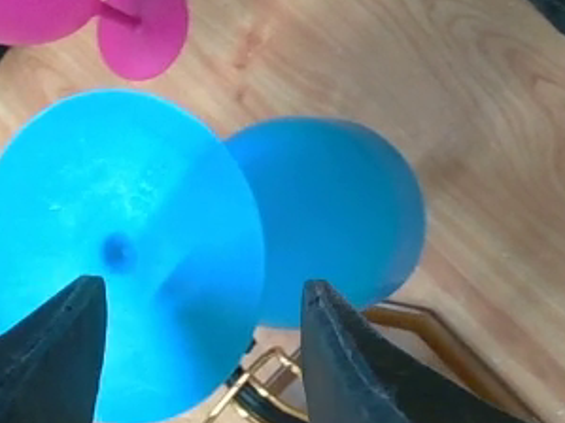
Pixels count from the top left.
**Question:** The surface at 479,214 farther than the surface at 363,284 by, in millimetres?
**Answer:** 153 mm

